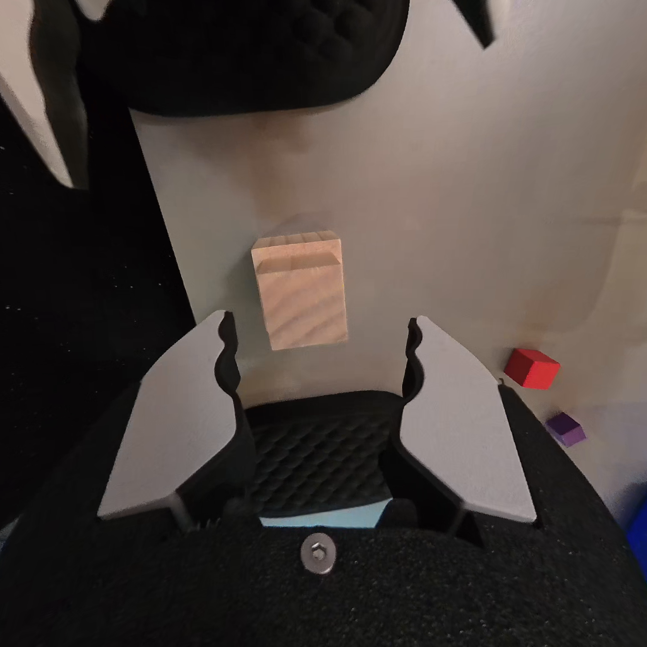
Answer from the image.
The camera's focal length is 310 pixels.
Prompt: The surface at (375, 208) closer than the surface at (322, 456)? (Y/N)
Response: Y

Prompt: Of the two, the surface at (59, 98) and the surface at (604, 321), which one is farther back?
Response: The surface at (604, 321), by depth.

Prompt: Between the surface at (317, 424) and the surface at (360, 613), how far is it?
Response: I'd say 0.224 m.

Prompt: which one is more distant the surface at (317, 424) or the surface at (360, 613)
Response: The surface at (317, 424) is deeper.

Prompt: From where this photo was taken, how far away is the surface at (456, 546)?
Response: Maybe 0.049 m.

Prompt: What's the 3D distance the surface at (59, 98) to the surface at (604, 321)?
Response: roughly 0.374 m

